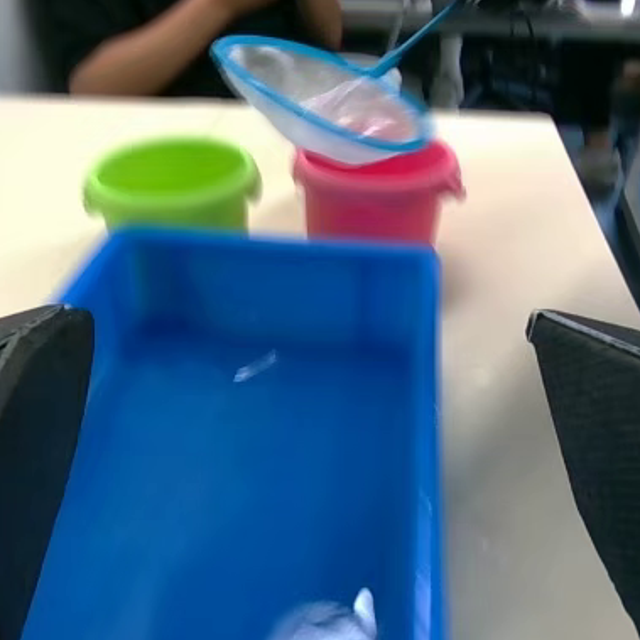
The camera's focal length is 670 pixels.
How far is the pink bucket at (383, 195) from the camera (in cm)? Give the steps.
Actual size: about 10.7 cm
Edge pixels: (306, 201), (463, 190)
Size in pixels = sqrt((463 - 306)^2 + (201 - 190)^2) = 157 px
Distance from the camera = focal length * actual size / size in pixels = 670 * 10.7 / 157 = 45.7 cm
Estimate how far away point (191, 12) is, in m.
1.00
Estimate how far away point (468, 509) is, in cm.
32.0
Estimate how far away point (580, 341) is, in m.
0.09
